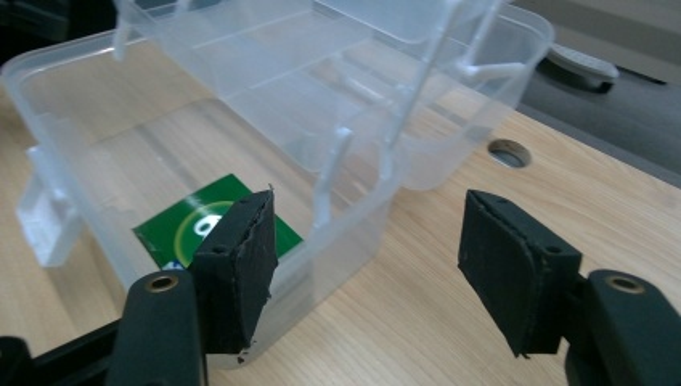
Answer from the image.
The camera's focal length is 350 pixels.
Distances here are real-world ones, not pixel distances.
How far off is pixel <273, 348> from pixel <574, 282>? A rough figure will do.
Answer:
23 centimetres.
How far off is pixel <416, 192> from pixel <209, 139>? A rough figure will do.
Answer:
24 centimetres.
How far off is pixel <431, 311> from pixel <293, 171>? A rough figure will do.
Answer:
19 centimetres.
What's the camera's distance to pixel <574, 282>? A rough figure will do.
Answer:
7 centimetres.
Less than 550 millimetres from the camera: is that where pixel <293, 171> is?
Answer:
Yes.
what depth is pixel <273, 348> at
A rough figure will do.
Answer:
25 centimetres.
